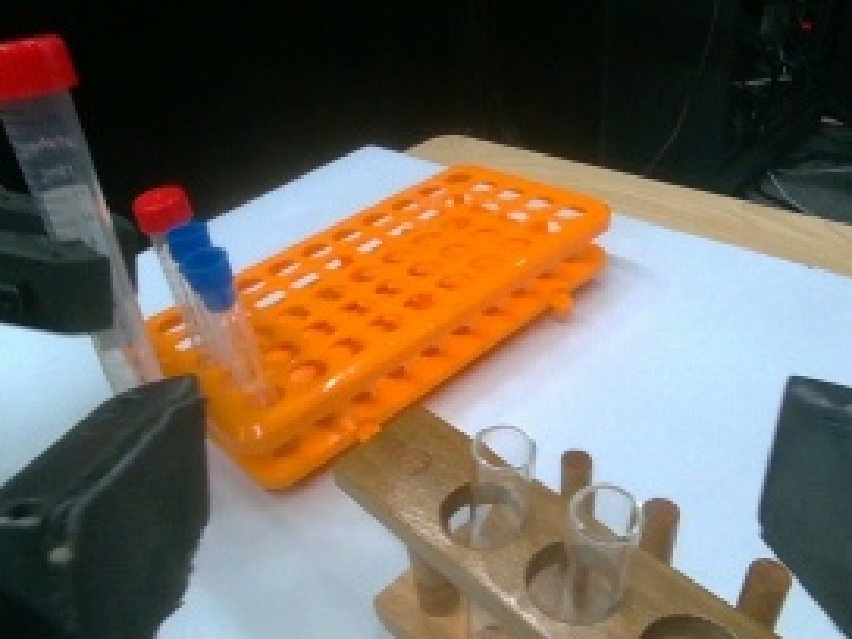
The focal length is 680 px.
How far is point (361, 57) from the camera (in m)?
1.42
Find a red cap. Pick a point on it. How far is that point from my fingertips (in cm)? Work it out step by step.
Where the fingertips would meet: pixel (469, 414), depth ≈ 11.2 cm
Red cap: pixel (23, 70), depth ≈ 15.6 cm
Ahead = object depth - fingertip depth = 15.6 - 11.2 = 4.4 cm
Right of the fingertips ≈ -10.0 cm
Down from the fingertips ≈ -7.7 cm
Total distance = √(ahead² + right² + down²) = √(4.4² + (-10.0)² + (-7.7)²) = 13.4 cm
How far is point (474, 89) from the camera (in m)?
1.57
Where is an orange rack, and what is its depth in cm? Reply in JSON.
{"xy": [380, 302], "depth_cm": 33.3}
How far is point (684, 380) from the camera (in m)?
0.33
